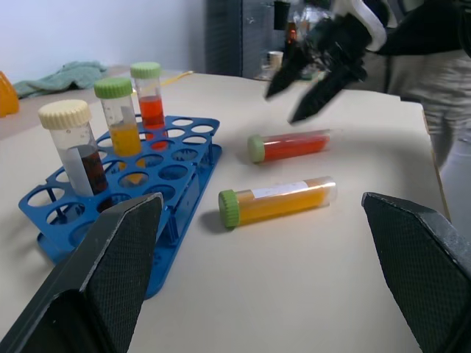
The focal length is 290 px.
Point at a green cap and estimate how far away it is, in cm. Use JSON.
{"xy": [113, 87], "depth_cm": 25.9}
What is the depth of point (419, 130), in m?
0.465
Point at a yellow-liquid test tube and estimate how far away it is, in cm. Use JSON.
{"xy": [257, 205], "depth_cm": 26.1}
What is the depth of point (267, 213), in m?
0.269
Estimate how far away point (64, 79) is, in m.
0.652
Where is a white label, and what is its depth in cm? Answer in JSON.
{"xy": [295, 187], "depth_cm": 27.7}
